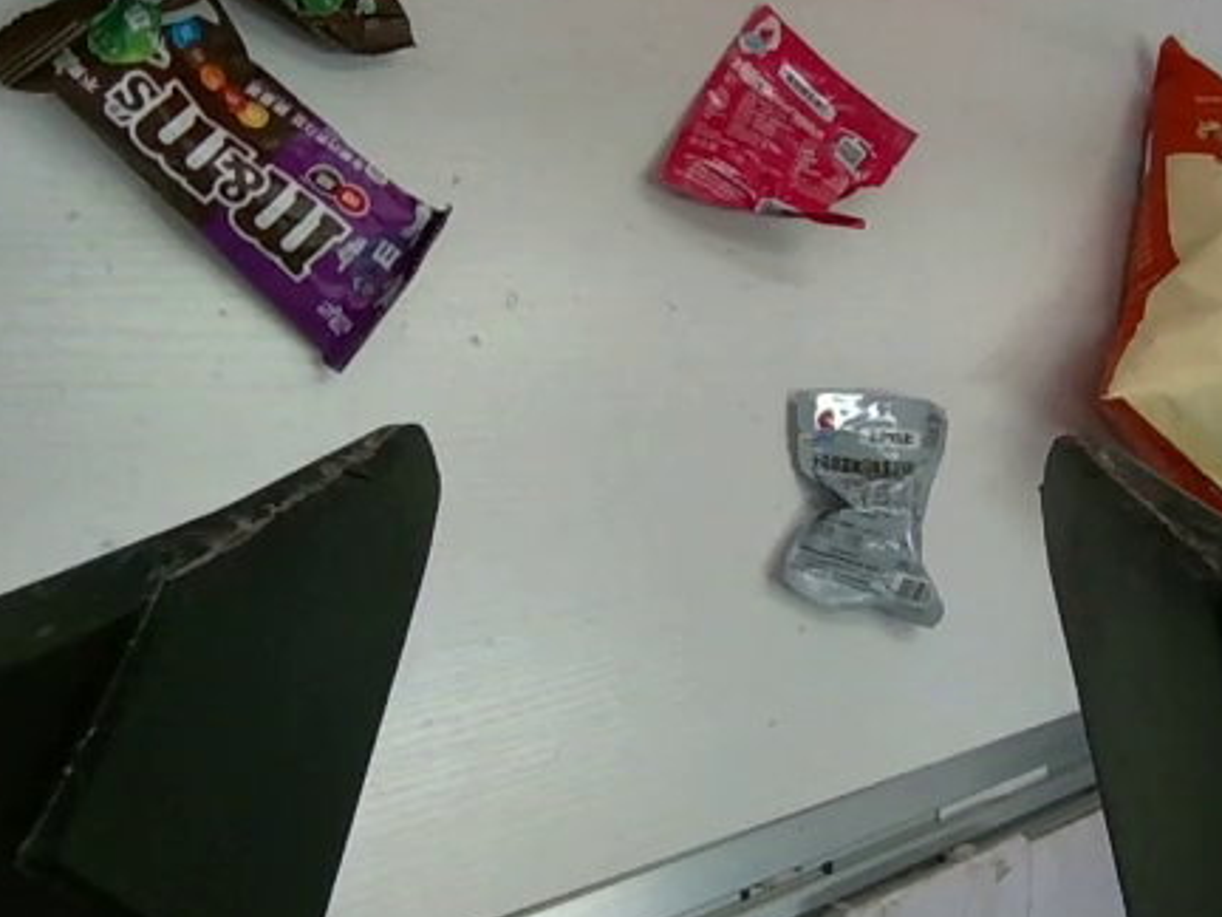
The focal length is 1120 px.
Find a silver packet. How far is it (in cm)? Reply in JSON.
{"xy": [864, 505], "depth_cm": 45.1}
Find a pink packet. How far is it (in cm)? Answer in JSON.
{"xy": [784, 131], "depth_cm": 45.9}
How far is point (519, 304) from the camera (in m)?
0.391
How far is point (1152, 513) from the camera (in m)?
0.110
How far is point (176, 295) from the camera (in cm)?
32.4
